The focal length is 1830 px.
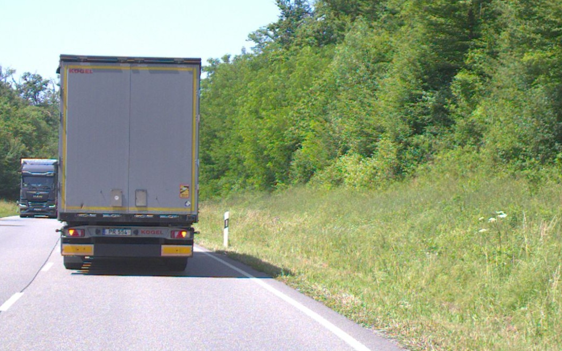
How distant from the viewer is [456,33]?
65.7 m

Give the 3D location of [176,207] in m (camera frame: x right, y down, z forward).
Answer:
(-1.85, 0.56, 32.31)

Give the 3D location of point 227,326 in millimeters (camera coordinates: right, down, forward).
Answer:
(-608, 1697, 20579)

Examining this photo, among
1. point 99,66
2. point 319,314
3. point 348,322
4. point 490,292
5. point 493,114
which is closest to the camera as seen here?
point 348,322

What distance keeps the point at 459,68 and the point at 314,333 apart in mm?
48468

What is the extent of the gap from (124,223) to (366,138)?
38.3m

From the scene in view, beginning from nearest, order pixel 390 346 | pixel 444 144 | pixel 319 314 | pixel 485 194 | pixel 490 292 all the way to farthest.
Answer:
pixel 390 346 → pixel 319 314 → pixel 490 292 → pixel 485 194 → pixel 444 144

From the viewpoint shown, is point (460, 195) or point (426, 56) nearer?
point (460, 195)

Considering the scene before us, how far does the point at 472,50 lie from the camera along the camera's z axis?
66.9 meters

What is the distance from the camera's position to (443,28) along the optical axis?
7053 centimetres

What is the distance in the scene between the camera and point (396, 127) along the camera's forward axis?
72.6 m

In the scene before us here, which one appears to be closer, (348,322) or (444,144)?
(348,322)

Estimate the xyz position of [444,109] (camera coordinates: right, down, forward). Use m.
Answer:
(5.92, -2.36, 66.44)

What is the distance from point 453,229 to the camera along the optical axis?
134ft

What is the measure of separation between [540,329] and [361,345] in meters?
3.16

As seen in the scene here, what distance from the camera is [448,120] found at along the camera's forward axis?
2617 inches

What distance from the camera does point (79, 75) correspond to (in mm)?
32334

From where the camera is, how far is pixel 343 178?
79.2m

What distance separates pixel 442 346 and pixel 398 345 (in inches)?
31.9

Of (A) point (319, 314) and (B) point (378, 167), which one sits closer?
(A) point (319, 314)

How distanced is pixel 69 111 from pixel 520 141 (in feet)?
60.8

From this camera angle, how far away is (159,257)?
33330mm

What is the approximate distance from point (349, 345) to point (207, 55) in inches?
570
